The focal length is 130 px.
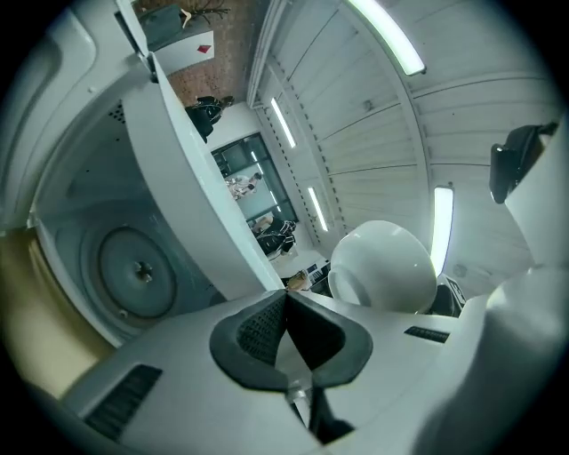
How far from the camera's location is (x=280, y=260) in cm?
443.8

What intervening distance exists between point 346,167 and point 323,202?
1.366 m

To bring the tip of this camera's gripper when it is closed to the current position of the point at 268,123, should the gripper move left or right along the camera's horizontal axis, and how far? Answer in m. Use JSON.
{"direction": "left", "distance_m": 0.527}

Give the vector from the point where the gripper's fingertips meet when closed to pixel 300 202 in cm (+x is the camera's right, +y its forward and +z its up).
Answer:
(53.5, 454.9, 83.7)

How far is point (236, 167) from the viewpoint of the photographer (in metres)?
3.982

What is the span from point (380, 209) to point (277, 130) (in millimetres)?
3477

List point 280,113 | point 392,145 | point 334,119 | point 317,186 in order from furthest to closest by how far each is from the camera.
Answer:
point 317,186 > point 280,113 > point 334,119 > point 392,145

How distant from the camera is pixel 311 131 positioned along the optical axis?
7.823 ft

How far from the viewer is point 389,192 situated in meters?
1.662

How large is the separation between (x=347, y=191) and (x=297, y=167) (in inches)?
72.29

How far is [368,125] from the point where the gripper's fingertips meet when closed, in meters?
2.198

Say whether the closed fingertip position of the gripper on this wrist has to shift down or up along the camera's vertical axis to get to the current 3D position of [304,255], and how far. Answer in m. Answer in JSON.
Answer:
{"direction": "down", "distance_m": 1.149}

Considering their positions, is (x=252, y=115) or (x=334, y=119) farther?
(x=252, y=115)

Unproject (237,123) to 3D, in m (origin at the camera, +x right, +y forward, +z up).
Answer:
(-1.450, 3.470, 3.122)

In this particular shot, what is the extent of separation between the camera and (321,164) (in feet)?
8.579

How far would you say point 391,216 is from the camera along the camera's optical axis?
1817 mm

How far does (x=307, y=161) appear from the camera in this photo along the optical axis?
3.158 metres

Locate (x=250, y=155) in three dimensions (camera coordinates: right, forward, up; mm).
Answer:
(-1117, 4020, 2262)

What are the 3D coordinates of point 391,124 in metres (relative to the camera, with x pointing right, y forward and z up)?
(1.276, 1.121, 1.191)

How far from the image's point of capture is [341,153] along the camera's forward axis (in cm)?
210.1

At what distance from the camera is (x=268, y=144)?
4.006 meters

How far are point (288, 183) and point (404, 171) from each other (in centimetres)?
352.4

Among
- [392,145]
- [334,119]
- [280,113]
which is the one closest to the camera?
[392,145]

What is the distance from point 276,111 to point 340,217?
9.111 ft

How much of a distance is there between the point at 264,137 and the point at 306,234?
3.683 metres

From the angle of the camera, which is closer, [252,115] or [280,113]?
[280,113]

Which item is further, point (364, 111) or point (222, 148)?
point (222, 148)
